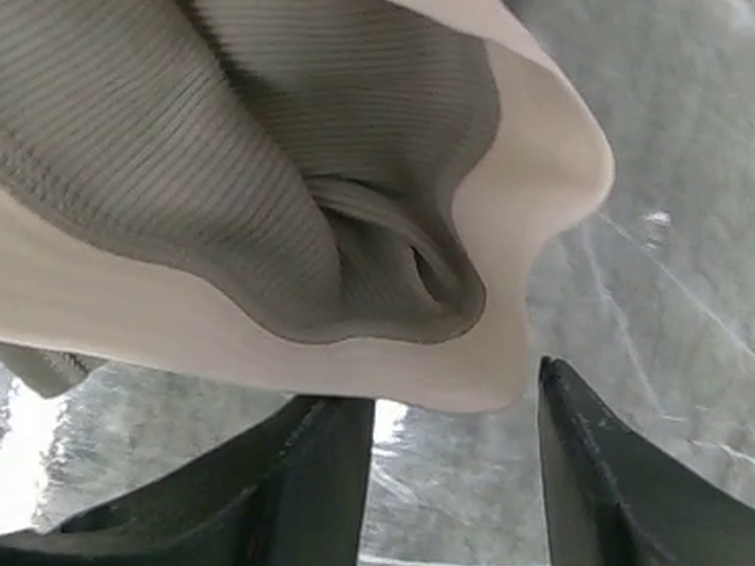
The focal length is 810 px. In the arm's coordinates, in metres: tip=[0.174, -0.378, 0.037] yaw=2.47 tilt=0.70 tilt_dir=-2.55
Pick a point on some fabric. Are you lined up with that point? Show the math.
Fabric: pixel (150, 19)
Going straight down, the gripper lands at: (455, 371)
Gap right in the picture ≈ -0.048 m
Gap up in the picture ≈ 0.060 m
Picture right, in the arm's axes = (cos(yaw), sin(yaw)) = (cos(2.47), sin(2.47)) = (-0.783, 0.622)
Picture up, in the arm's axes = (-sin(yaw), cos(yaw)) = (-0.622, -0.783)
Move = gap right * picture right + gap up * picture up = -0.048 * (-0.783, 0.622) + 0.060 * (-0.622, -0.783) = (0.000, -0.077) m
New position = tip + move = (0.174, -0.378) + (0.000, -0.077) = (0.174, -0.455) m
Distance to move = sqrt(0.000^2 + (-0.077)^2) = 0.077 m
Lined up (within 0.02 m)? 0.077 >= 0.02, so no
